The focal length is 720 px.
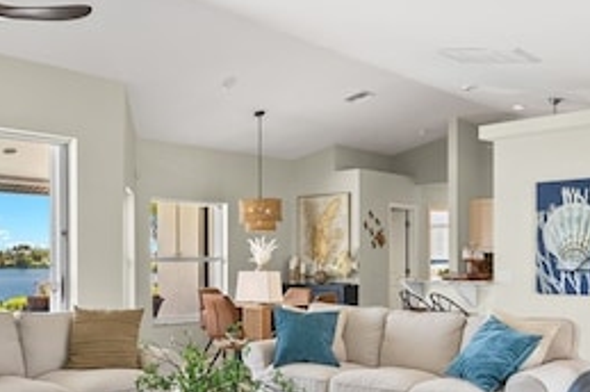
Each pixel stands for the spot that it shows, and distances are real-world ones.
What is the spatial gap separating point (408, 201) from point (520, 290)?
174 inches

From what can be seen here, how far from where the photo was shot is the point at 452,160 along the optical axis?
10.6m

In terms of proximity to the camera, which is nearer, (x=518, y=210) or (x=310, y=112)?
(x=518, y=210)

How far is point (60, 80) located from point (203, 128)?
9.67 feet

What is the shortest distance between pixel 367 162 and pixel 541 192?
15.0 ft

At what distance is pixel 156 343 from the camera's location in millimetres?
8948

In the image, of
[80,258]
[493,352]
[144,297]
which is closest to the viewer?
[493,352]

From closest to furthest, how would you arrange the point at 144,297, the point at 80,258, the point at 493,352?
the point at 493,352, the point at 80,258, the point at 144,297

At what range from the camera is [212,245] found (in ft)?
33.5

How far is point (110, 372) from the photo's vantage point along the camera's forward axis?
4557 mm

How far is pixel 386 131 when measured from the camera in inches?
424

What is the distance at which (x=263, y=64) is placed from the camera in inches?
297

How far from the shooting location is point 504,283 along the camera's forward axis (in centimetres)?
737

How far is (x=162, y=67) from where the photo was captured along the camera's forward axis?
686 cm

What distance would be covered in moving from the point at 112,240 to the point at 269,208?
2.63 meters

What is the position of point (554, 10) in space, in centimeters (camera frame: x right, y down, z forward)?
(157, -112, 479)

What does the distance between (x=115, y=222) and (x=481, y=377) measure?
3693 mm

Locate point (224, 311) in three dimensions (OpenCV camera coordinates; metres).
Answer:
(-0.84, 1.36, 8.24)

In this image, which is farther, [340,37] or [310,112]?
[310,112]

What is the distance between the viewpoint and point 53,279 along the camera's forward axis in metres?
6.28

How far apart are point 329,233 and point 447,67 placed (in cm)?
422

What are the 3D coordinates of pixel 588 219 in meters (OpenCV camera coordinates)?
(2.59, 0.25, 6.79)

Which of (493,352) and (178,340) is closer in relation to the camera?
(493,352)
